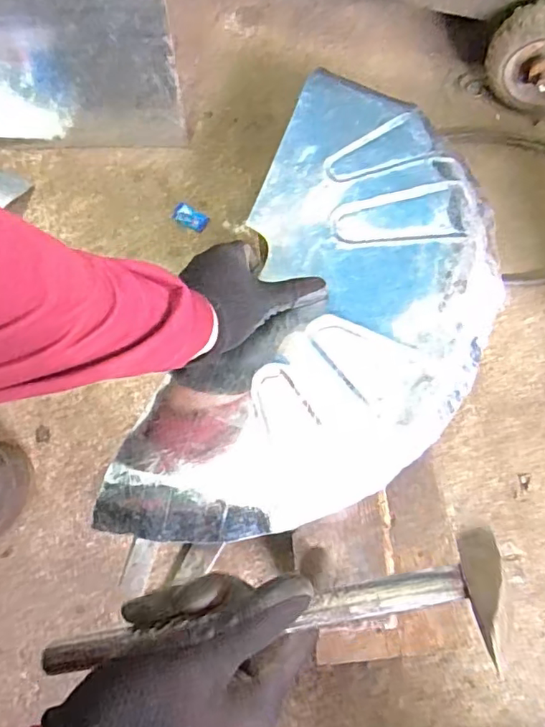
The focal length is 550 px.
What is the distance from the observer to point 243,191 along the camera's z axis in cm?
71.8

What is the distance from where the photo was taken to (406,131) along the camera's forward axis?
1.904 feet

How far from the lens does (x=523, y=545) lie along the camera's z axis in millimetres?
581

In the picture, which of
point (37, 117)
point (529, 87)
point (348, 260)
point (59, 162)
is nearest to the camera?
point (348, 260)

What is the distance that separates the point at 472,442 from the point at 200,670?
1.438ft

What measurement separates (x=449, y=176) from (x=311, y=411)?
0.28 m

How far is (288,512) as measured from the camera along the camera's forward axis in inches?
17.38

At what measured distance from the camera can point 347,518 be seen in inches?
18.89

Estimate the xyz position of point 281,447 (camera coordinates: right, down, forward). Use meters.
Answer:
(0.008, 0.070, 0.464)

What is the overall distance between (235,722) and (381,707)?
0.34m

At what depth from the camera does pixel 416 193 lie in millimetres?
555

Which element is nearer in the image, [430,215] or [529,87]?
[430,215]

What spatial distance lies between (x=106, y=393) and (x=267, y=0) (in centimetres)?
62.4

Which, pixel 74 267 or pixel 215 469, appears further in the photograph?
pixel 215 469

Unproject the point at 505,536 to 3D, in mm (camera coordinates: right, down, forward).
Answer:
(247, 184, 584)

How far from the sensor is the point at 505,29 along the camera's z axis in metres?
0.63

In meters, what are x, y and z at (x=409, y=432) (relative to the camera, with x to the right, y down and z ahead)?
(0.114, 0.058, 0.457)

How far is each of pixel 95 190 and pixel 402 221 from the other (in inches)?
16.85

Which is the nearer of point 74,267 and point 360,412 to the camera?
point 74,267

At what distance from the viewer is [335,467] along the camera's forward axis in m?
0.45

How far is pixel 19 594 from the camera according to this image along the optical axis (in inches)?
23.19

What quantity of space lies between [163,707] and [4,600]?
414mm

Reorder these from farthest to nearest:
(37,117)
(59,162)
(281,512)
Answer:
(37,117), (59,162), (281,512)
